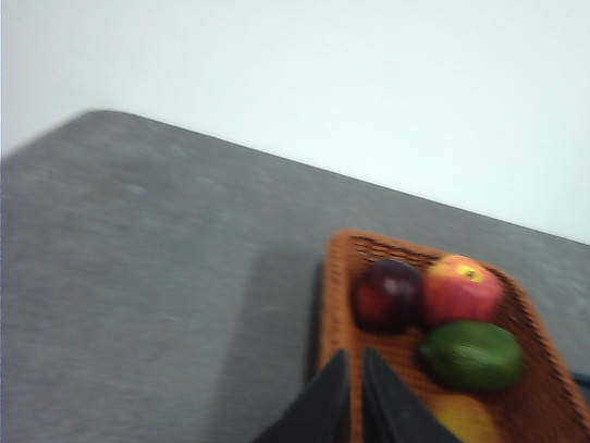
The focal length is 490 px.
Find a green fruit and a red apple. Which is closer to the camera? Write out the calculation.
Green fruit: at (475, 355), depth ~ 37.7 cm
Red apple: at (464, 290), depth ~ 41.8 cm
Depths: 37.7 < 41.8
Closer to the camera: green fruit
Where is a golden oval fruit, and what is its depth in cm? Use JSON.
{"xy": [470, 422], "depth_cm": 31.0}
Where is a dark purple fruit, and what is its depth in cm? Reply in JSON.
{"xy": [385, 296], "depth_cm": 40.6}
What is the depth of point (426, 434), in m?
0.082
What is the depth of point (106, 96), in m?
0.678
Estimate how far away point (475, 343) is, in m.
0.381
